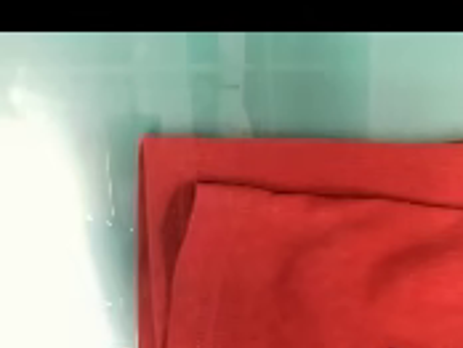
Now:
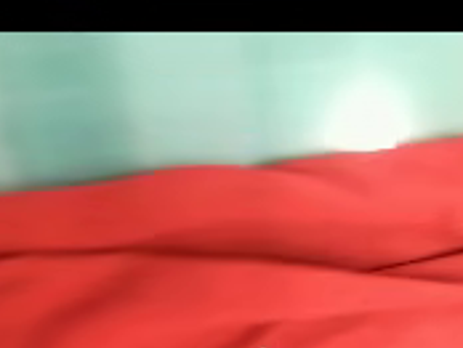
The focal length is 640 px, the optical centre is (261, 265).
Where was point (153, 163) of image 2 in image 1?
out of view
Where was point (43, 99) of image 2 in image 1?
[417, 63]
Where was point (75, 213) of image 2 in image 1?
[423, 169]
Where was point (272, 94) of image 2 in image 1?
out of view
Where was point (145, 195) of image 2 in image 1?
out of view
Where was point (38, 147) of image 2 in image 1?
[403, 105]
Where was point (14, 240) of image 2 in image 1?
[368, 183]
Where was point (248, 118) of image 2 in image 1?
out of view
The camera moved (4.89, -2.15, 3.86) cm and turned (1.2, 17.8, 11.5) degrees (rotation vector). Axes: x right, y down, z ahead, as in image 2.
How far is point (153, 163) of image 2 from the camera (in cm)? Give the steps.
Match in image 1: out of view, so can't triangulate
Depth by eye ≈ 28.7 cm
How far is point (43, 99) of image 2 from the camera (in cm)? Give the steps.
Match in image 1: (417, 63)
Lens distortion: small
With the camera's turn undone = (417, 63) rotated by (-1.2, -17.8, -11.5) degrees = (175, 74)
Parallax in x = 175 − 43 = 132 px
Pixels from centre = 175 − 261 = -86 px
Depth = (focal length × move right − pixels from centre × move ahead) ÷ parallax = (640 × 4.89 − (-86) × 3.86) ÷ 132 = (3129.6 − (-331.96)) ÷ 132 = 3461.56 ÷ 132 = 26.2 cm
